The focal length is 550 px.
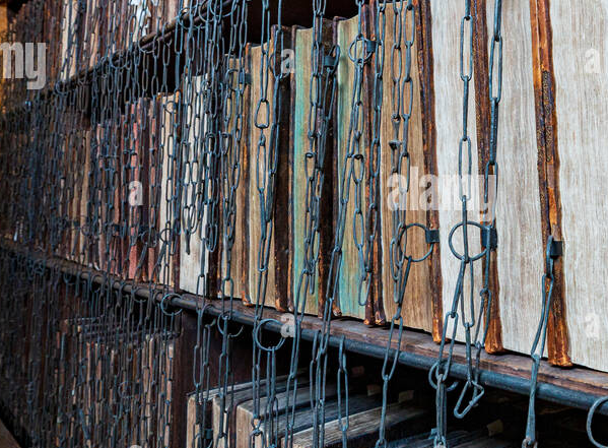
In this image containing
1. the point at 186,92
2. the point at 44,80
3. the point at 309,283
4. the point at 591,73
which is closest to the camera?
the point at 591,73

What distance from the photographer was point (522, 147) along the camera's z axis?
18.1 inches

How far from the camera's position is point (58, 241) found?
5.66 ft

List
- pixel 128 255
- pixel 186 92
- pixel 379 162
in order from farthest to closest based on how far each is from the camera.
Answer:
pixel 128 255
pixel 186 92
pixel 379 162

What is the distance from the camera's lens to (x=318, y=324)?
2.30ft

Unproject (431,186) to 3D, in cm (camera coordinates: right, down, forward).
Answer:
(13, -4, 54)

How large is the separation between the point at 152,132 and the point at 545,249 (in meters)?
0.87

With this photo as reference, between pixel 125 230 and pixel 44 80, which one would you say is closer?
pixel 125 230

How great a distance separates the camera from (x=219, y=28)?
2.90ft

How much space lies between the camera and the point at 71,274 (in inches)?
60.9

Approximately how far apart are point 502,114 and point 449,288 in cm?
17

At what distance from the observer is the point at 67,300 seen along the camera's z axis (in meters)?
1.74

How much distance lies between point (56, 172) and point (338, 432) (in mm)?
1291

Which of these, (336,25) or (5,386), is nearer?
(336,25)

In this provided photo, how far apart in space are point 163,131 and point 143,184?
13 cm

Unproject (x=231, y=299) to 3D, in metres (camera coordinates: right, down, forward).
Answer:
(-0.09, 0.11, 0.86)

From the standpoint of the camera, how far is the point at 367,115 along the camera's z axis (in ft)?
2.09

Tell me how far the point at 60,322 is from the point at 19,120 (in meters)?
0.81

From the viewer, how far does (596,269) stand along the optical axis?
0.40 metres

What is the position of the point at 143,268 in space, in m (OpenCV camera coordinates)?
(-0.29, 0.09, 1.19)

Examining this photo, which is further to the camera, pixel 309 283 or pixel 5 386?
pixel 5 386

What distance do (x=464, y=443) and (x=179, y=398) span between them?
0.56 meters

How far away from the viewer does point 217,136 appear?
2.89 ft
